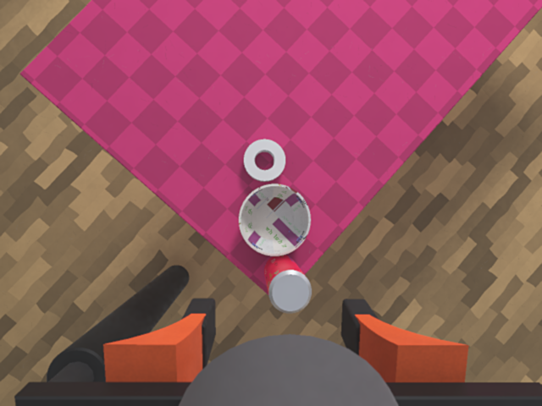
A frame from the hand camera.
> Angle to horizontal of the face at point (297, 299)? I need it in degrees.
0
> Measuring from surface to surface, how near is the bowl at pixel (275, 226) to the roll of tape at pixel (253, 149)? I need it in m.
0.014
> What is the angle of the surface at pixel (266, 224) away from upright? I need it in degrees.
90
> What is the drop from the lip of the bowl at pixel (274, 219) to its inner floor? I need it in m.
0.049
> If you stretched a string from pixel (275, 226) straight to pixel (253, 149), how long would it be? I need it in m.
0.126
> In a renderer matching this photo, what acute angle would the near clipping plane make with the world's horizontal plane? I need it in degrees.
4
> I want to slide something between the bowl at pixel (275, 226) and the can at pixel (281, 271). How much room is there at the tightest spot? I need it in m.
0.007
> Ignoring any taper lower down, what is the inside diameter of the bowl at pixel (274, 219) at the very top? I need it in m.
0.099
